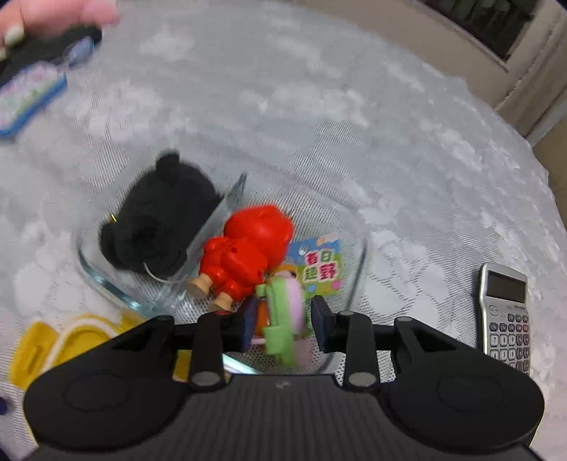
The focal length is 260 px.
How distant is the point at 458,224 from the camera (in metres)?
0.312

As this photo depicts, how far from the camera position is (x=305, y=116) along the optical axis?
1.121 ft

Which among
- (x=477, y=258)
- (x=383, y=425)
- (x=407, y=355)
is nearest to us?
(x=383, y=425)

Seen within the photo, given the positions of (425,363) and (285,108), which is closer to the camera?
(425,363)

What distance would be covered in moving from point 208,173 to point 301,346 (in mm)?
183

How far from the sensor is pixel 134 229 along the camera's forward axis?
150 millimetres

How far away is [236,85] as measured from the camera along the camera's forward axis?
349mm

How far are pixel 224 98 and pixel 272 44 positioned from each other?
0.886ft

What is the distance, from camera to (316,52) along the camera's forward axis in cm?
49.9

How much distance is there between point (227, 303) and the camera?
0.162m

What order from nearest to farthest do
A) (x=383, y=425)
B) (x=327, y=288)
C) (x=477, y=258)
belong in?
1. (x=383, y=425)
2. (x=327, y=288)
3. (x=477, y=258)

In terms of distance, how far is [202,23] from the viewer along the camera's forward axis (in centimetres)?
49.3

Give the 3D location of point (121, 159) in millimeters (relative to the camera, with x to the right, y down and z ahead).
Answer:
(-170, -76, 236)

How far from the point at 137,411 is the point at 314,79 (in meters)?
0.488

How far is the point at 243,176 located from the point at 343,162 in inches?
5.89

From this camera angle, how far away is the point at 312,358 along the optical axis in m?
0.141

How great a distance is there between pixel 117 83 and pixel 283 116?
0.267 m

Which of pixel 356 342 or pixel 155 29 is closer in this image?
pixel 356 342

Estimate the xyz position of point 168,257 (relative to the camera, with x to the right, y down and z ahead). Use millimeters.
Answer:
(-72, 17, 157)

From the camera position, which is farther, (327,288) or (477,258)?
(477,258)

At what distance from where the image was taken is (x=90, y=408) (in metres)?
0.036

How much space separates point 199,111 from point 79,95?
0.215 m

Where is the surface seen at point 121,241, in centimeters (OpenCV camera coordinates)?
(-10.7, 0.6, 15.3)
